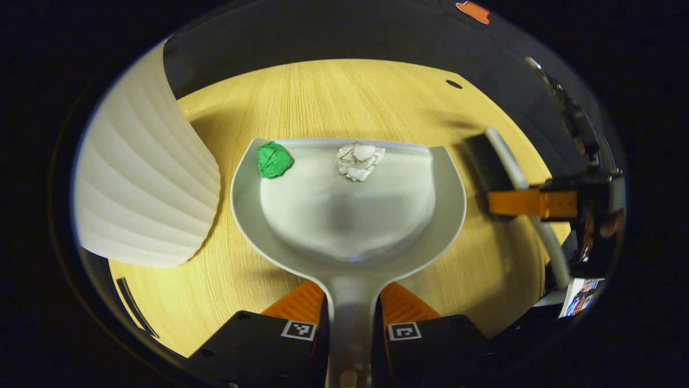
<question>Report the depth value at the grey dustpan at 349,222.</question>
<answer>0.17 m from the camera.</answer>
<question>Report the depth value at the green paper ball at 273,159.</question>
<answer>0.17 m from the camera.</answer>
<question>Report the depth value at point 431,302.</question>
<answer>0.15 m from the camera.</answer>
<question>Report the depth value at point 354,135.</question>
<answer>0.25 m from the camera.</answer>
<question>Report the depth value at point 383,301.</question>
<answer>0.09 m from the camera.</answer>
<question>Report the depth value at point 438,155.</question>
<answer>0.18 m from the camera.</answer>
